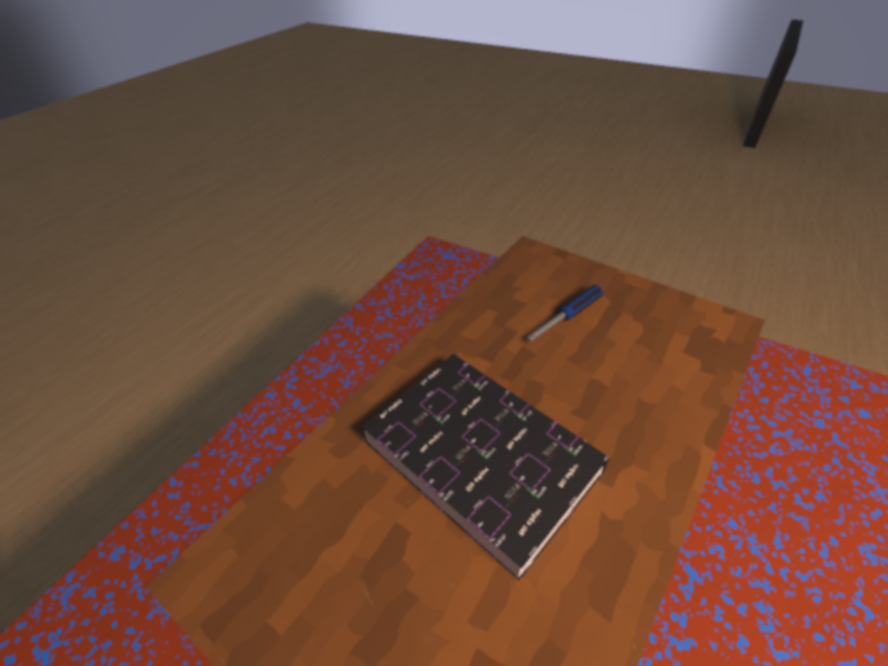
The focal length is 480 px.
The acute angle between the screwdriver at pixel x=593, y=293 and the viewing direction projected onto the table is 50 deg.
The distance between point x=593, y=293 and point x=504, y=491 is 32.8 centimeters.
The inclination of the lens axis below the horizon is 44 deg.
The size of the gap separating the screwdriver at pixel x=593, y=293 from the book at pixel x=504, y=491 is 9.3 centimeters.
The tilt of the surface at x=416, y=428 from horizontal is 0 deg.
